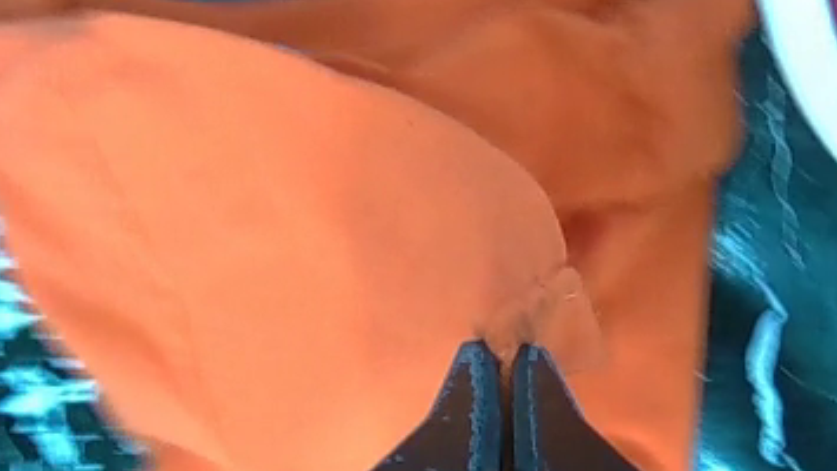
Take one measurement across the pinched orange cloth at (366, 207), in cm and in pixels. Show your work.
Physical size ~ 22.7 cm
Opposite edges: (4, 228), (715, 188)
Size in pixels = sqrt((715 - 4)**2 + (228 - 188)**2) = 712 px
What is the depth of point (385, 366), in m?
0.24
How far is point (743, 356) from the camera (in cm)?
29.0
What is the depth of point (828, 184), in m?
0.28
